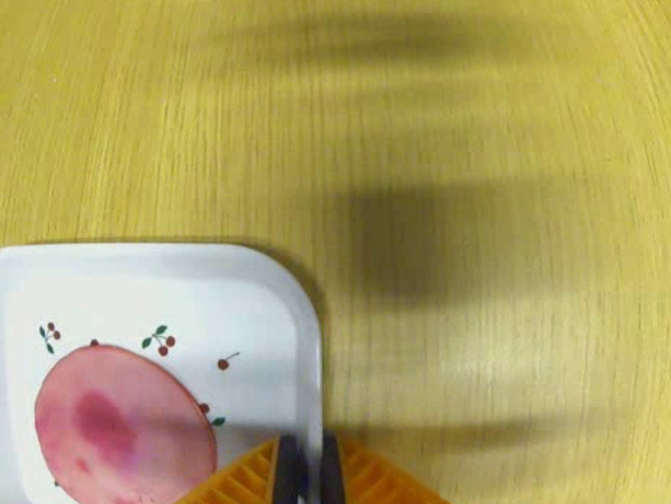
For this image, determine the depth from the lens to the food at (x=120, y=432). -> 15.3cm.
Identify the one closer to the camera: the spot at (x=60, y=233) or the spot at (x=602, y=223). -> The spot at (x=602, y=223).
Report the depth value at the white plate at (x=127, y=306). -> 16.2cm.
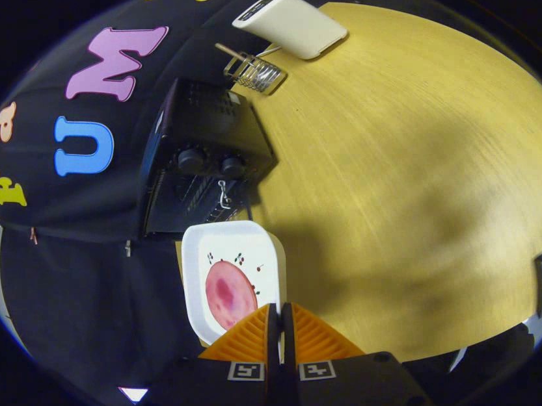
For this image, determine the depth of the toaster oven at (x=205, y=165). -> 29.2cm.
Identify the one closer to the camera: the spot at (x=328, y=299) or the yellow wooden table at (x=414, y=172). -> The yellow wooden table at (x=414, y=172).
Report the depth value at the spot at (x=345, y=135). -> 26.1cm.
